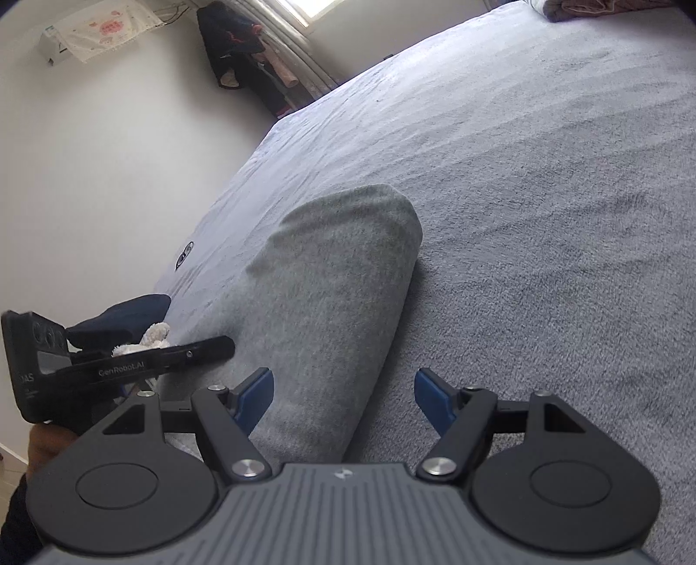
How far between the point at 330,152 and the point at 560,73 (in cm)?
47.7

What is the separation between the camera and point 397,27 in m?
1.701

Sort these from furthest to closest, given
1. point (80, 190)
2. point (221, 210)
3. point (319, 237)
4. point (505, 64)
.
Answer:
point (80, 190) > point (221, 210) > point (505, 64) > point (319, 237)

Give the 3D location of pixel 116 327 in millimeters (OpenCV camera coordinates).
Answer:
(-513, 76, 597)

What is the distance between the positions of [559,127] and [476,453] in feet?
1.053

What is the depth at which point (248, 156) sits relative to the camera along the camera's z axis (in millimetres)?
2132

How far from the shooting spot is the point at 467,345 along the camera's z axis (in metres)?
0.184

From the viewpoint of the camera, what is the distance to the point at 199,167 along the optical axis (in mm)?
1835

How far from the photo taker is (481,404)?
85 mm

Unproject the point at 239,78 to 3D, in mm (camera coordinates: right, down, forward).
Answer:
(-811, -1694, 2023)

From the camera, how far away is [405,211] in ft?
0.800

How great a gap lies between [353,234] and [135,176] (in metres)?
1.868

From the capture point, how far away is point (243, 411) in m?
0.100

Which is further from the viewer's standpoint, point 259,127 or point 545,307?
point 259,127

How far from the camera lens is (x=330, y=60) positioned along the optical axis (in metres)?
2.058

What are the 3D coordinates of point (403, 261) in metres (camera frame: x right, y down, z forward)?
(0.043, -0.023, 0.229)

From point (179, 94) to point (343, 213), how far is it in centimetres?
228.2

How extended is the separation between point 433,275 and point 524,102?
278mm

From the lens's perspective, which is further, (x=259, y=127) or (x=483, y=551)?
(x=259, y=127)

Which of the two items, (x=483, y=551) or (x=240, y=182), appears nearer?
(x=483, y=551)

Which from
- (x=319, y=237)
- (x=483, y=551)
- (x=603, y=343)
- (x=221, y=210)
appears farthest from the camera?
(x=221, y=210)

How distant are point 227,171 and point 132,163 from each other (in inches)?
26.53

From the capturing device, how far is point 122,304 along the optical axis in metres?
0.744
